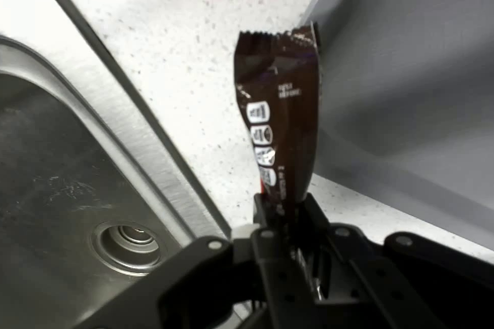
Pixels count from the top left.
How wide should I open the fingers to get around the brown wrapped bar?
=> 26 mm
The brown wrapped bar — real length?
=> 64 mm
Please tell me whether the brown wrapped bar or the steel sink is farther from the camera.
=> the steel sink
